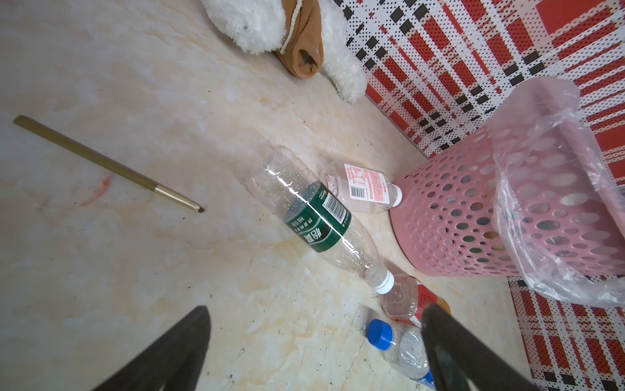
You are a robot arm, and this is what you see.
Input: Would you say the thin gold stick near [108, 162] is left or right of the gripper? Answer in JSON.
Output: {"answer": "left"}
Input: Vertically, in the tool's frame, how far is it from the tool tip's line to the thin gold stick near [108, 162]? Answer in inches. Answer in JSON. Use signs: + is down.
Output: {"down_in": -1.0}
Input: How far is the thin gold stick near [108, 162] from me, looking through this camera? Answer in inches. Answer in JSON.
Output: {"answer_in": 7.5}
